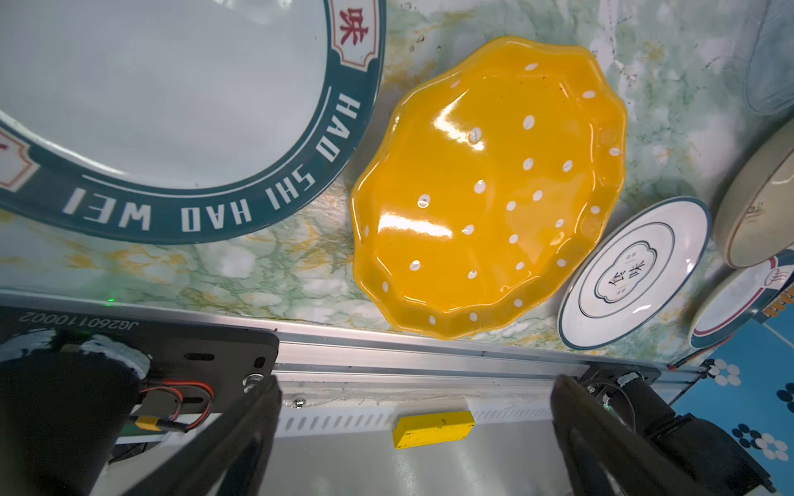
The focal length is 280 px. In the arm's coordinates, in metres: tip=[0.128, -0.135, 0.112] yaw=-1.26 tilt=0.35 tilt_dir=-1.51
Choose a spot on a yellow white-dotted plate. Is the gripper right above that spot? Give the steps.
Yellow white-dotted plate: pixel (486, 193)
Spot straight below the gripper: (360, 243)
Gap right in the image ≈ 0.091 m
Gap up in the image ≈ 0.013 m
Image right, in the arm's axes = (cos(yaw), sin(yaw)) = (cos(-1.26), sin(-1.26)) = (0.306, -0.952)
Image up, in the arm's axes = (-sin(yaw), cos(yaw)) = (0.952, 0.306)
Move = gap right * image right + gap up * image up = 0.091 * (0.306, -0.952) + 0.013 * (0.952, 0.306) = (0.040, -0.083) m
Target = tip + move = (0.128, -0.135) + (0.040, -0.083) = (0.168, -0.218) m
Length of the move = sqrt(0.040^2 + (-0.083)^2) = 0.092 m
Lined up (within 0.02 m)? 0.092 >= 0.02, so no
